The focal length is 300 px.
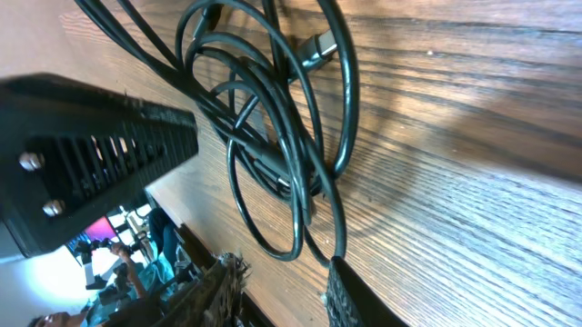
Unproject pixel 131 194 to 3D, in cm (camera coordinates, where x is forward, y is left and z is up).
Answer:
(13.4, 7.2, -1.5)

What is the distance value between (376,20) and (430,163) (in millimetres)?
51

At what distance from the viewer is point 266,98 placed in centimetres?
12.5

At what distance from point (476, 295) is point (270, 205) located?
0.450 feet

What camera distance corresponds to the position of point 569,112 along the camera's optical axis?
2.69 inches

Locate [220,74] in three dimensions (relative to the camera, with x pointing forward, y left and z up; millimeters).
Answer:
(189, 44, 56)

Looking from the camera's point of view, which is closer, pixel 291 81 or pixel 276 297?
pixel 291 81

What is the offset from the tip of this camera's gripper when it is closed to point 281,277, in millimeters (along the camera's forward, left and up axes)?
(174, 6, -70)

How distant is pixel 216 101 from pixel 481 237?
14.0cm

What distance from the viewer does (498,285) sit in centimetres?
10.2

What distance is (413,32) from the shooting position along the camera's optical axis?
0.286ft

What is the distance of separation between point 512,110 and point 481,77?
1.2 cm

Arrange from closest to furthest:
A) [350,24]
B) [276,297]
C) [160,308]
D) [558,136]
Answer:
[558,136]
[350,24]
[276,297]
[160,308]

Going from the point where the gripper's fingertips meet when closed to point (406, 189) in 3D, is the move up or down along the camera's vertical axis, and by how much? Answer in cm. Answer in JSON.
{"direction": "up", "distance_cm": 2.4}

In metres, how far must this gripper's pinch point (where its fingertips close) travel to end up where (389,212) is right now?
0.057

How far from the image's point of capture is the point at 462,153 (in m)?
0.092

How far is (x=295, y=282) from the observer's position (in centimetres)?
24.7

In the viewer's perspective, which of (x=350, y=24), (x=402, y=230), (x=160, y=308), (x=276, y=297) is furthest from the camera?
(x=160, y=308)

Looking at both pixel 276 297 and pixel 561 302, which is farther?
pixel 276 297

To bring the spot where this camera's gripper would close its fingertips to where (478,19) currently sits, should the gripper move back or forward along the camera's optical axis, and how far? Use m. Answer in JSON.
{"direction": "back", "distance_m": 0.021}

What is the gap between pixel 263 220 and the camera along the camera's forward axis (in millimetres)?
241

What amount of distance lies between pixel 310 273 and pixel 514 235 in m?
0.151

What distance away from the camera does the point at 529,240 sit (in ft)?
0.288

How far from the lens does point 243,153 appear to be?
0.180m

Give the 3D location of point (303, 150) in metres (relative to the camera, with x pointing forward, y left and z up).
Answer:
(0.122, -0.006, 0.005)

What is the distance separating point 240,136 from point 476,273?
125mm

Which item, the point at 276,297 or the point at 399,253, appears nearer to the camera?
the point at 399,253
